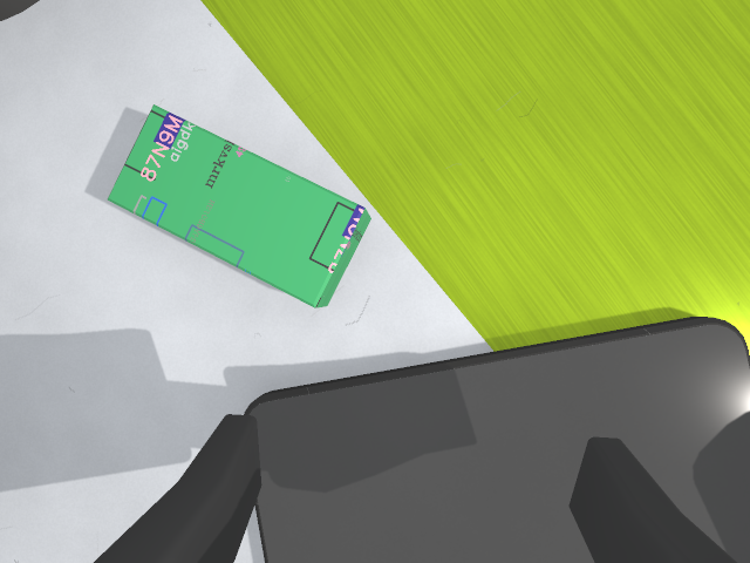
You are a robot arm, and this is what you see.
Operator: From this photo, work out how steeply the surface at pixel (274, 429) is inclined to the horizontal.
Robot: about 0 degrees
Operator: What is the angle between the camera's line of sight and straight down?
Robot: about 6 degrees
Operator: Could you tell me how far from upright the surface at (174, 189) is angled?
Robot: about 90 degrees
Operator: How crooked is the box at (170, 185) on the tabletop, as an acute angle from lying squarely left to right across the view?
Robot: about 27 degrees
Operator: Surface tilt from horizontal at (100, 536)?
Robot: about 0 degrees
